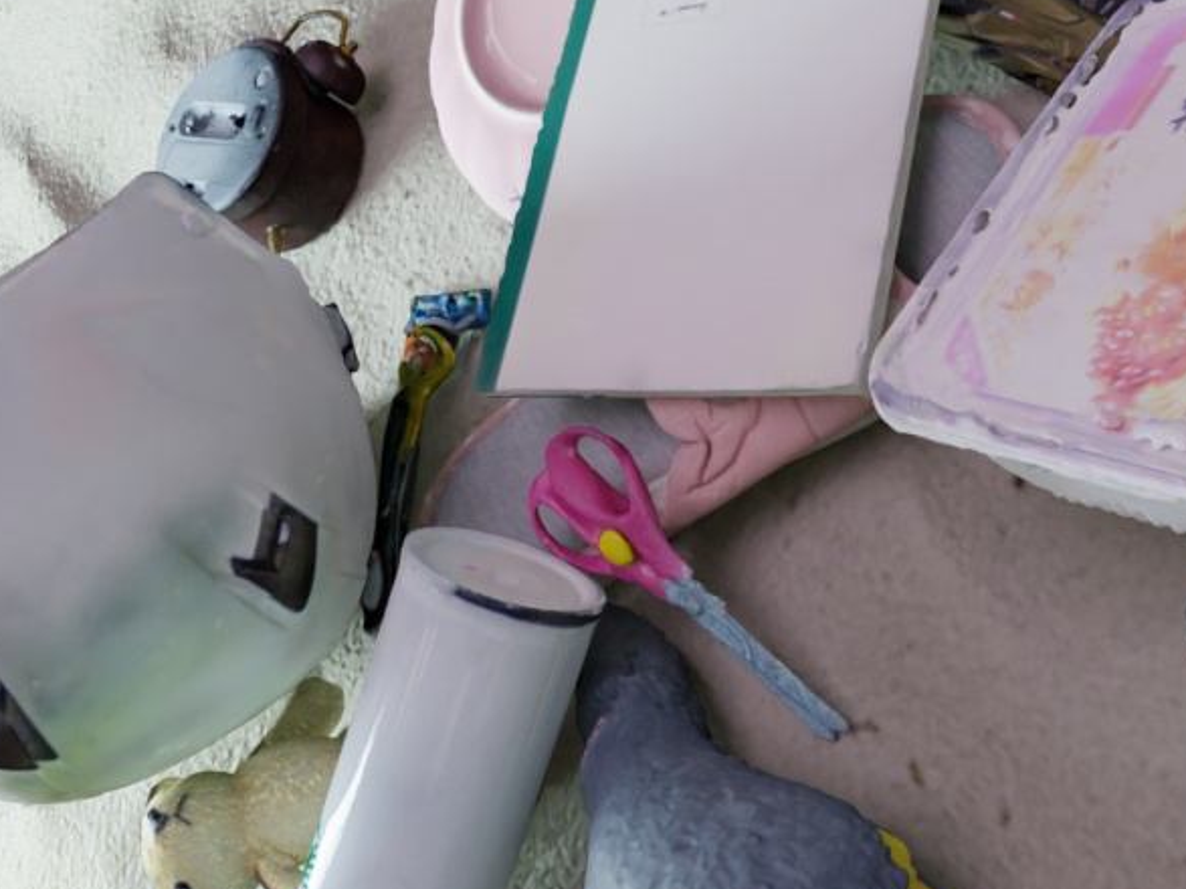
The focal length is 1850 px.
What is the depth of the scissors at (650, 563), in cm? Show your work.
Edge pixels: (569, 426), (823, 738)
Real size across the line of sight ~ 12.9 cm
Size in pixels = sqrt((823 - 569)**2 + (738 - 426)**2) = 402 px
Distance from the camera = focal length * real size / size in pixels = 1850 * 12.9 / 402 = 59.4 cm
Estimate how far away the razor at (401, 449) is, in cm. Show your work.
Edge pixels: (487, 288), (364, 627)
Real size across the line of sight ~ 14.1 cm
Size in pixels = sqrt((487 - 364)**2 + (627 - 288)**2) = 361 px
Distance from the camera = focal length * real size / size in pixels = 1850 * 14.1 / 361 = 72.3 cm
